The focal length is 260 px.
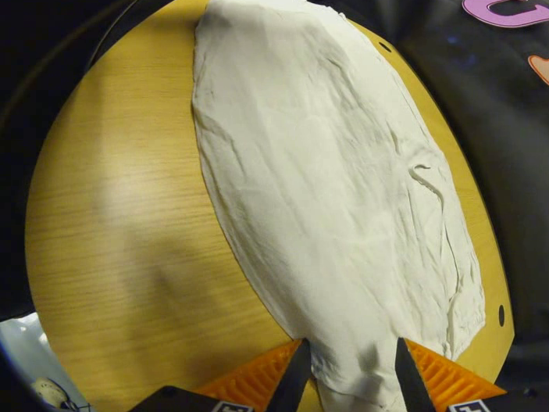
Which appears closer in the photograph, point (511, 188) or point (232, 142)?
point (232, 142)

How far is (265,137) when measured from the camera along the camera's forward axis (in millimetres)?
179

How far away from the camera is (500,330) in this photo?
313 mm

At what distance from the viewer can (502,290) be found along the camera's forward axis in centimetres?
37.6

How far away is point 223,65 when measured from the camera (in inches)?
7.60

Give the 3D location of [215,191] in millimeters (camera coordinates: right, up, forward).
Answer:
(-39, 12, 160)

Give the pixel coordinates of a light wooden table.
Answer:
[114, 210]

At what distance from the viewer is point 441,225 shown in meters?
0.280

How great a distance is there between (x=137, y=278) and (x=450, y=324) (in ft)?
0.945

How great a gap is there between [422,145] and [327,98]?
0.702 feet

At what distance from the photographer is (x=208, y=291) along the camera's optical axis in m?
0.135

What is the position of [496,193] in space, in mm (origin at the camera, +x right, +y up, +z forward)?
(556, 62, 458)

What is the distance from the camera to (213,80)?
0.607ft

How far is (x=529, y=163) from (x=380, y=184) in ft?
1.729

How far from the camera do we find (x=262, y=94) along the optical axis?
19.9 cm

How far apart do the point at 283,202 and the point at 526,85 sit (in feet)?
2.481

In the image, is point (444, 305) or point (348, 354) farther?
point (444, 305)
